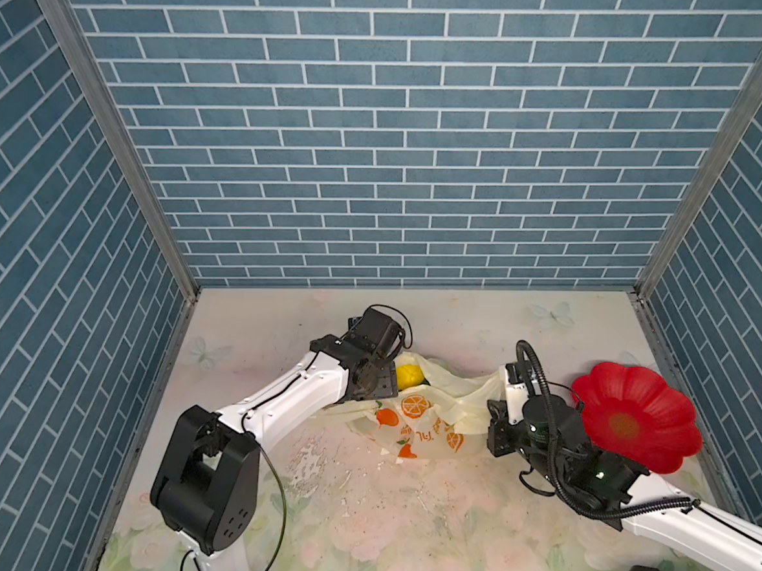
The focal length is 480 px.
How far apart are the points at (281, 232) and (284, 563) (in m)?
0.713
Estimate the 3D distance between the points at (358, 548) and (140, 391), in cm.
58.8
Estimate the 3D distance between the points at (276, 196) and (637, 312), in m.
0.933
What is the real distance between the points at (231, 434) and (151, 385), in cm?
71.8
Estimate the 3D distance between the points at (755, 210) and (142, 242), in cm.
124.7
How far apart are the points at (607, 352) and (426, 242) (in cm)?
50.1
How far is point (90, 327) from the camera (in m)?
0.867
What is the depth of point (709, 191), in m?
1.021
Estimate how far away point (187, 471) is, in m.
0.507
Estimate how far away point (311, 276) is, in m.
1.250
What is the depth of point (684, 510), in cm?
51.8
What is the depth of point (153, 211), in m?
1.058
